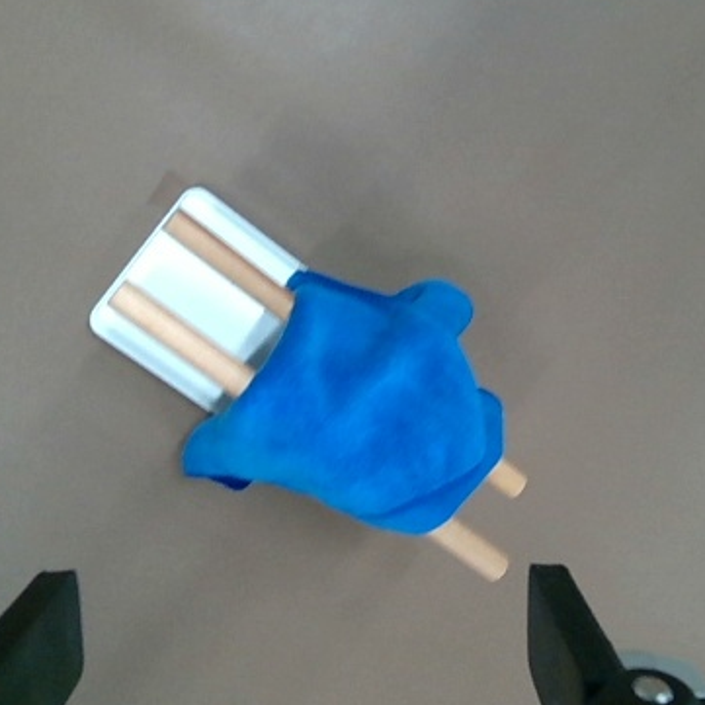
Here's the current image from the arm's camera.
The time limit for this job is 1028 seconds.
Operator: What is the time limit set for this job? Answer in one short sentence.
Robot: The time limit is 1028 seconds.
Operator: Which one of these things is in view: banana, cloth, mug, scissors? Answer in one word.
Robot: Cloth
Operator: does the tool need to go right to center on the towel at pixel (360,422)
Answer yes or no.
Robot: Yes.
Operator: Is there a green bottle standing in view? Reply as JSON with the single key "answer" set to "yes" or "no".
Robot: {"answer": "no"}
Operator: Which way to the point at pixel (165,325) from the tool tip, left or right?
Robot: Left.
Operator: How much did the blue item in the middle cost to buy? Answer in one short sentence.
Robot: The photo can't tell me what it cost.
